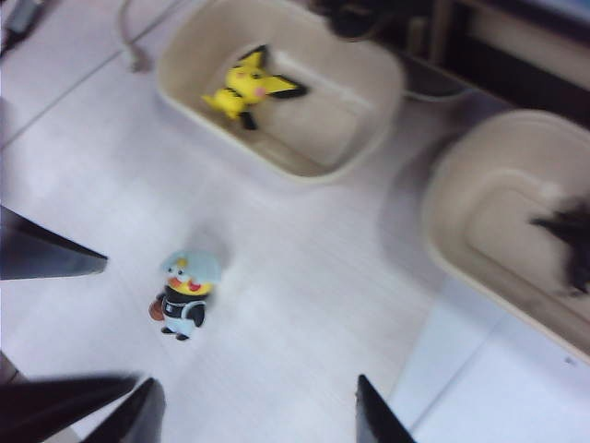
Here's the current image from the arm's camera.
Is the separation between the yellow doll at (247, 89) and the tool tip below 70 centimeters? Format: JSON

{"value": true}

